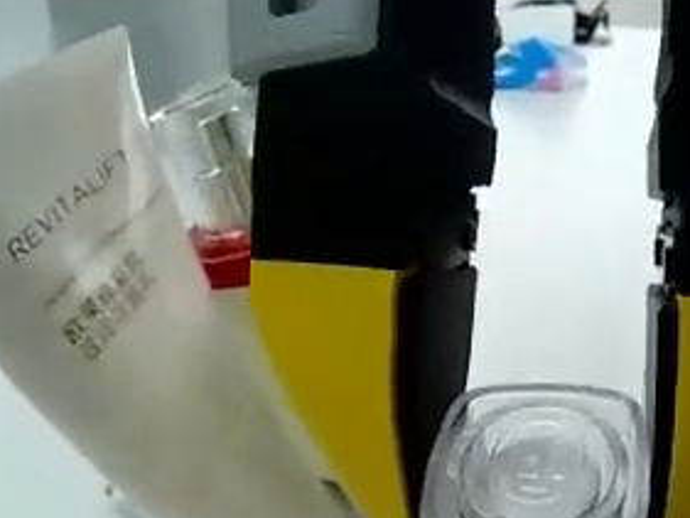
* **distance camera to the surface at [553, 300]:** 27cm.
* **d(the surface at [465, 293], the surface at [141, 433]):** 7cm.
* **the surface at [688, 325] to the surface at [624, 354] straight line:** 21cm.
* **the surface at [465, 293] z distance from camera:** 7cm.
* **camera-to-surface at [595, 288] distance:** 27cm.
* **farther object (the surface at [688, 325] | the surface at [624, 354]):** The surface at [624, 354].
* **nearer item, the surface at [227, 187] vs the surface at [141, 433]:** The surface at [141, 433].
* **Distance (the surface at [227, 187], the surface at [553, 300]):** 21cm.
